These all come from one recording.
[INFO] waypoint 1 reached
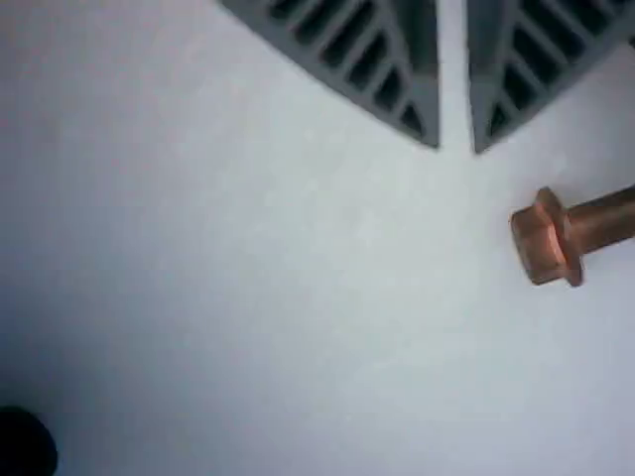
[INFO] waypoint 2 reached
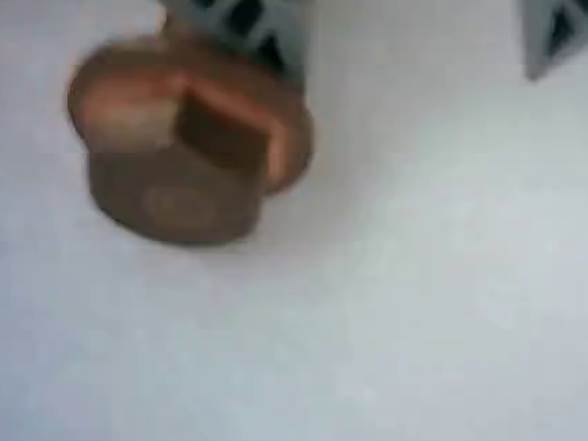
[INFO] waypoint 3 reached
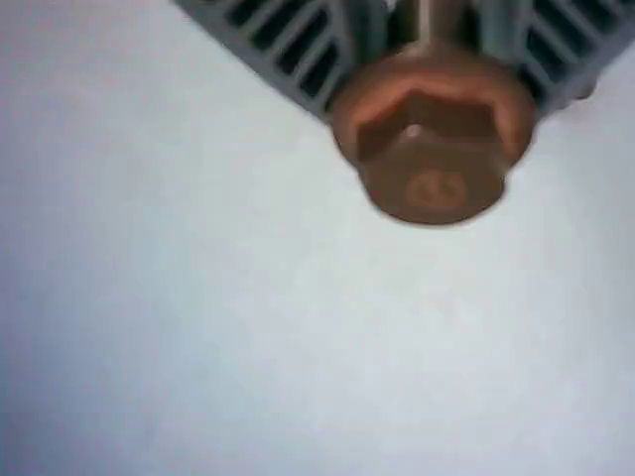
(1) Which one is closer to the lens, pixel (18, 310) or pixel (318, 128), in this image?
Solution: pixel (318, 128)
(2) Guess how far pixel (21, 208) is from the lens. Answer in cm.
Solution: 26.6 centimetres
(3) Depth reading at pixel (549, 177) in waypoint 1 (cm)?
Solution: 22.0 centimetres
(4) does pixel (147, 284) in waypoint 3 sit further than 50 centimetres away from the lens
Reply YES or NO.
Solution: NO
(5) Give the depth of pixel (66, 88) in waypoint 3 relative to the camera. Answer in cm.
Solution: 24.4 centimetres
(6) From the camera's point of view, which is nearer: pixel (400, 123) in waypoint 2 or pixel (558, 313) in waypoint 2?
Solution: pixel (400, 123) in waypoint 2
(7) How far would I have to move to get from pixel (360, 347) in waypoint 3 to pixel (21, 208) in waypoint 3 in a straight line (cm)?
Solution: 21.5 centimetres
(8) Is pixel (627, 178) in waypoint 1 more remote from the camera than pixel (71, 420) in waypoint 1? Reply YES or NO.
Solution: YES
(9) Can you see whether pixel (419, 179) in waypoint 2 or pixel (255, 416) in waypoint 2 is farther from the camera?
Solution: pixel (255, 416) in waypoint 2
